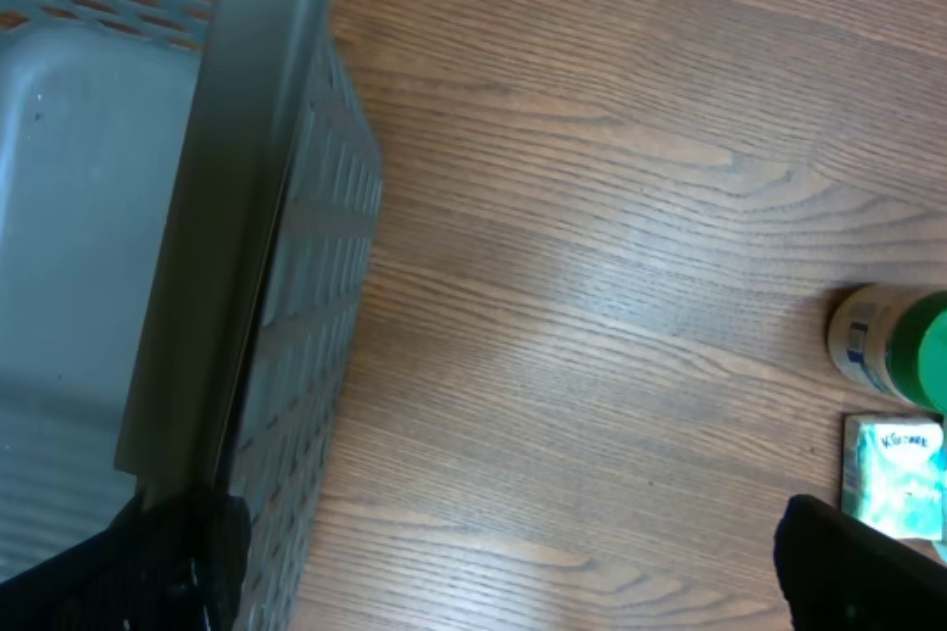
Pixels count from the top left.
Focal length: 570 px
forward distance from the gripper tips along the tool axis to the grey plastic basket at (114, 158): 28.6 centimetres
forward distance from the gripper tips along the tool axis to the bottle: 17.9 centimetres
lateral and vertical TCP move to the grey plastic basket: left: 24.3 centimetres and up: 0.6 centimetres
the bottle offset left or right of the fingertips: right: 22.2 centimetres
